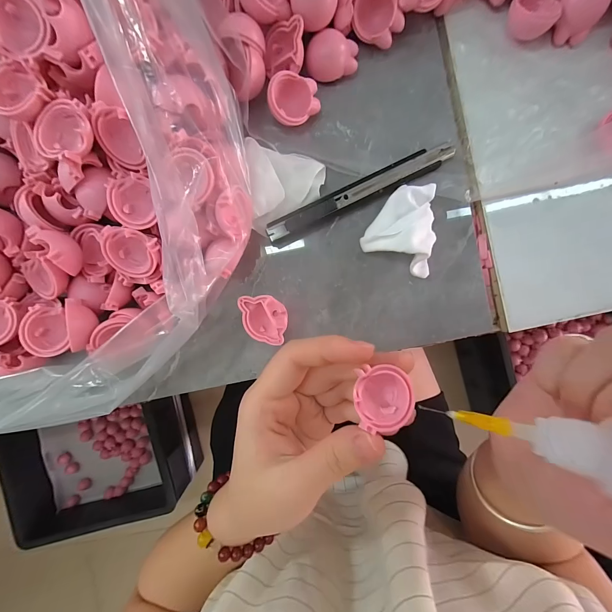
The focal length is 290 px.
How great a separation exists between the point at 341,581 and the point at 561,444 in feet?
0.657

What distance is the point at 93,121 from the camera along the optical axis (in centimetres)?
15.1

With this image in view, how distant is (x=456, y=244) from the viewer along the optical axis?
0.202 metres

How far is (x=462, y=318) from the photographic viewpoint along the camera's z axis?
20.4 cm

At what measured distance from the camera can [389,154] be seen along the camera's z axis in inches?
7.89

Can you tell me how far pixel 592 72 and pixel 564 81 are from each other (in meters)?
0.021

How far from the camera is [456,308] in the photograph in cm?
20.4

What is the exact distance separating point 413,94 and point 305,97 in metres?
0.077

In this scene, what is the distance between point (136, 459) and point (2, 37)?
94.2cm

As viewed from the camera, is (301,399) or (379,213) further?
(379,213)

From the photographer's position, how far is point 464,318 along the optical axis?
0.204m

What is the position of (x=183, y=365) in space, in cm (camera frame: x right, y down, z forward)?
(-8.6, 4.1, 20.4)

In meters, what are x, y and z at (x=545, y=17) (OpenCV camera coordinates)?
(0.149, -0.179, 0.182)

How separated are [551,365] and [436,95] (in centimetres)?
18.6

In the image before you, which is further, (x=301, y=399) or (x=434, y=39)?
(x=434, y=39)

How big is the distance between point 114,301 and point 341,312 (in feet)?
0.474

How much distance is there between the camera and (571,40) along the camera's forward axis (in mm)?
194

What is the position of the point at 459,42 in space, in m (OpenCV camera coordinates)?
(0.103, -0.177, 0.197)

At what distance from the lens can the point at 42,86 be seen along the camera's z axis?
0.147 m

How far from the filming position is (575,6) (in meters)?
0.181
